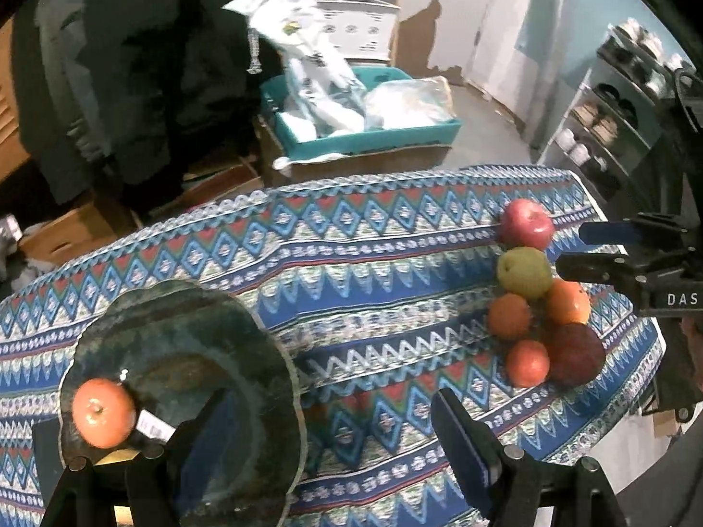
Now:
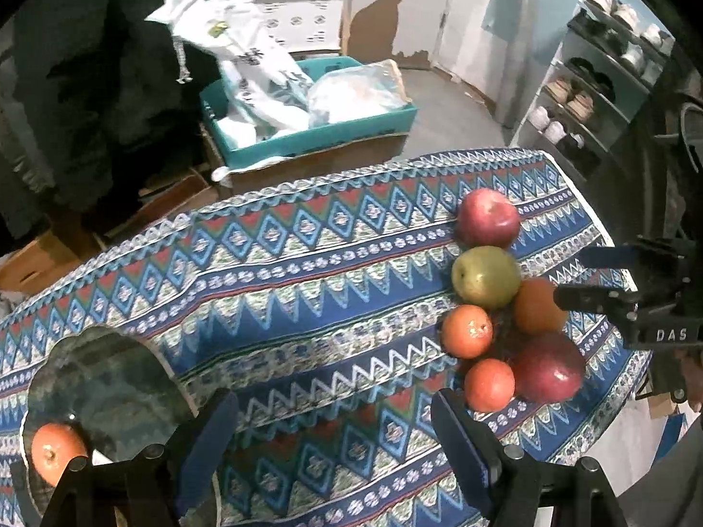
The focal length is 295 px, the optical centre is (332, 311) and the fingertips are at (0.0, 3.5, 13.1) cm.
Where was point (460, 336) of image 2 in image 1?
[505, 318]
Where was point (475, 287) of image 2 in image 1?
[517, 280]
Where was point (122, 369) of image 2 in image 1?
[191, 327]
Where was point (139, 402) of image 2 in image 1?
[206, 361]
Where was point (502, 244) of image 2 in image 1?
[538, 247]
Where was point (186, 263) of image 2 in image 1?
[265, 233]
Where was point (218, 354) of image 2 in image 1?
[301, 314]
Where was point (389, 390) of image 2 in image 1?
[446, 361]
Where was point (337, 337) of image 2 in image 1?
[404, 311]
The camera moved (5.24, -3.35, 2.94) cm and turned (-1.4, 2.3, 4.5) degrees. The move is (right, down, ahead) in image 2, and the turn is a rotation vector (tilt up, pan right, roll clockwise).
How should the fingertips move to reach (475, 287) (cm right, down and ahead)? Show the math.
Match in image 1: (517, 280)
Lens distortion: too large to triangulate
Depth by eye ~ 24.1 cm
Right of the camera ~ 12.8 cm
Down from the camera ~ -2.2 cm
From the fingertips = (right, down, depth) - fingertips = (12.8, -2.2, 24.1) - (0.0, 3.5, 13.1) = (12.8, -5.7, 11.0) cm
Between the fingers? no
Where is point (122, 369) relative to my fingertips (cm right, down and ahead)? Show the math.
Match in image 1: (191, 327)
Lens distortion: too large to triangulate
Depth by eye ~ 20.6 cm
Right of the camera ~ -18.3 cm
Down from the camera ~ 5.1 cm
From the fingertips = (right, down, depth) - fingertips = (-18.3, 5.1, 20.6) - (0.0, 3.5, 13.1) = (-18.3, 1.6, 7.5) cm
Between the fingers? no
